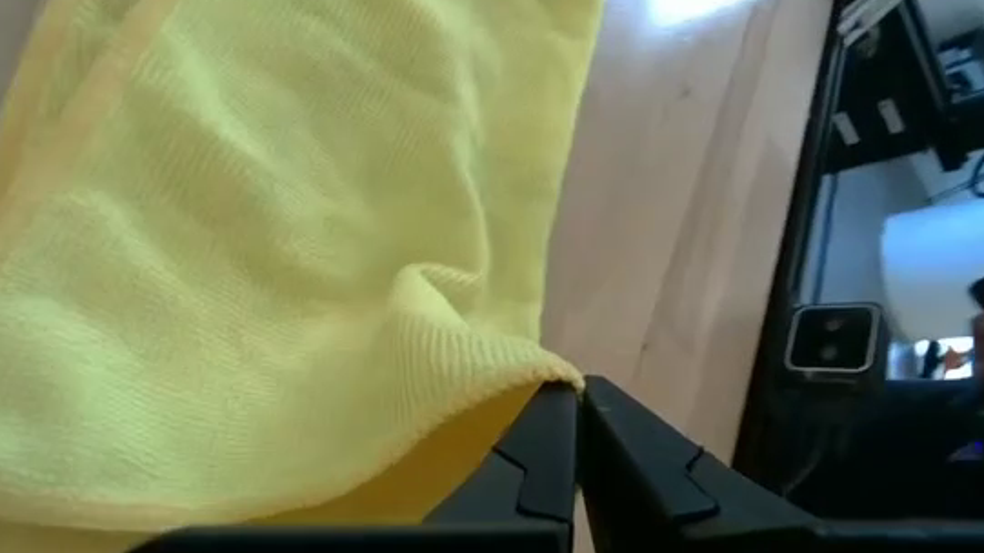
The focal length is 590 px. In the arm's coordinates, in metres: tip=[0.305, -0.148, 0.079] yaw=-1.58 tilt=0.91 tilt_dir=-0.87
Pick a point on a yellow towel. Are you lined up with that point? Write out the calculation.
Yellow towel: at (513, 359)
Spot straight below the gripper: (354, 412)
Error right in the picture: about -0.011 m, ignoring height (the point only appears right of the landing spot because of the viewpoint)
Error up in the picture: about 0.009 m
Picture right, in the arm's axes = (cos(yaw), sin(yaw)) = (cos(-1.58), sin(-1.58)) = (-0.009, -1.000)
Picture up, in the arm's axes = (-sin(yaw), cos(yaw)) = (1.000, -0.009)
Move = error right * picture right + error up * picture up = -0.011 * (-0.009, -1.000) + 0.009 * (1.000, -0.009) = (0.009, 0.011) m
Goal = tip + move = (0.305, -0.148) + (0.009, 0.011) = (0.314, -0.137) m
Distance to move = sqrt(0.009^2 + 0.011^2) = 0.014 m
Lined up (within 0.02 m)? 0.014 < 0.02, so yes
